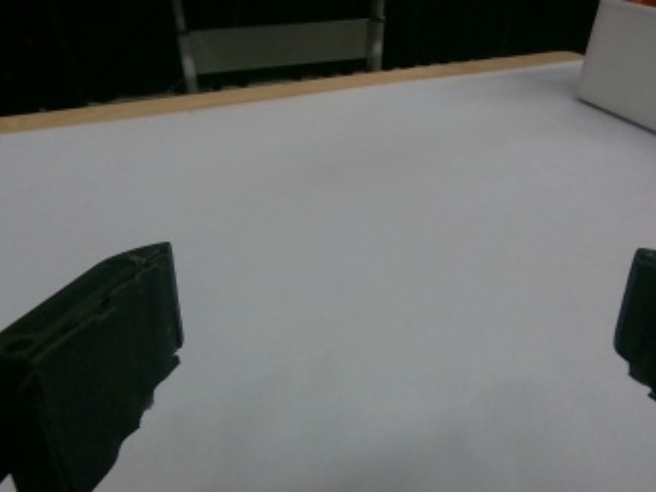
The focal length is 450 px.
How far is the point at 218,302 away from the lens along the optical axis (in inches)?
8.56

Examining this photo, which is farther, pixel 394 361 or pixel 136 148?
pixel 136 148

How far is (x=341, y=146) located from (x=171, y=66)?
177.8 cm

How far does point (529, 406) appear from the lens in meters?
0.172

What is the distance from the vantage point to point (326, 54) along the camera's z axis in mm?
1797

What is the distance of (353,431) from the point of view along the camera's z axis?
16.6cm

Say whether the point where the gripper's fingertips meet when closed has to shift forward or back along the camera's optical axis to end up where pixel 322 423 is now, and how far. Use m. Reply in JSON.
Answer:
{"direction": "forward", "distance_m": 0.056}

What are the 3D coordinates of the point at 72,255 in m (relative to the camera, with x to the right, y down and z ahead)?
(-0.134, 0.005, 0.243)

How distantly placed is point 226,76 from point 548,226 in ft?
5.759

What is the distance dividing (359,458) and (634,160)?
0.330 metres

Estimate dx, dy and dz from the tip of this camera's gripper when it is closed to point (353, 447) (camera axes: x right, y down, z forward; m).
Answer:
(-0.008, 0.066, 0.048)

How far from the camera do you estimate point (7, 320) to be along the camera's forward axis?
207mm

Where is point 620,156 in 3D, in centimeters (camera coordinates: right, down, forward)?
(23.8, -7.3, 34.5)

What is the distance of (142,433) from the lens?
16.5 cm

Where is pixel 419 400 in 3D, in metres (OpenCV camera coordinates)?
(0.037, 0.062, 0.175)

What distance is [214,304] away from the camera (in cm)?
21.6

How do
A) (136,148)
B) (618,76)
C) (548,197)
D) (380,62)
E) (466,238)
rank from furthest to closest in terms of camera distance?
(380,62) → (618,76) → (136,148) → (548,197) → (466,238)

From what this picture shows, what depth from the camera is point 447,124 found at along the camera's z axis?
15.27 inches

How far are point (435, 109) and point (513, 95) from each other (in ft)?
0.332

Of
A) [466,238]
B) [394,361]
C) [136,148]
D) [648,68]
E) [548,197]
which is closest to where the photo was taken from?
[394,361]

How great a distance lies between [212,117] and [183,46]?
4.529 feet

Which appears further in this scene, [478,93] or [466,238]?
[478,93]

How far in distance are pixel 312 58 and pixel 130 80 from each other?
30.07 inches

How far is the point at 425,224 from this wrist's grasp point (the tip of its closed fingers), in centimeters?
16.4

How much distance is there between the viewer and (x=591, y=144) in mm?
360

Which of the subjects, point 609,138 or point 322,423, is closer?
point 322,423

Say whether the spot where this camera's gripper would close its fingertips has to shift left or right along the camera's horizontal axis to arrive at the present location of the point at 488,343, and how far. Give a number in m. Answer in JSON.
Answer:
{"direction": "right", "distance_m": 0.056}
